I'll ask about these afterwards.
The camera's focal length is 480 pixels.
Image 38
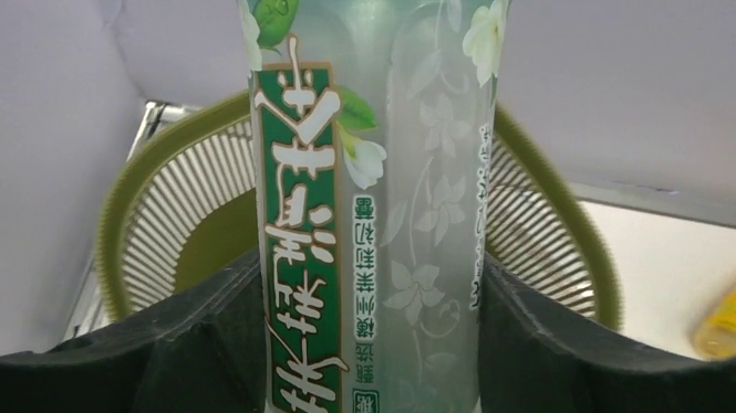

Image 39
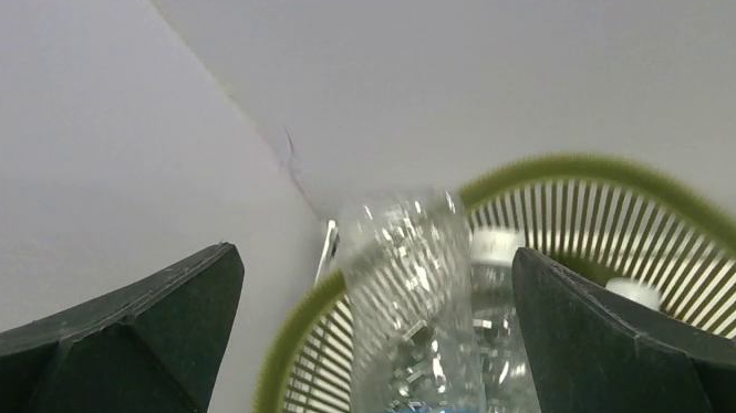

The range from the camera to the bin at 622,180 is 10 inches.
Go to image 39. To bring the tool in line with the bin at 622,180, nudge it right.
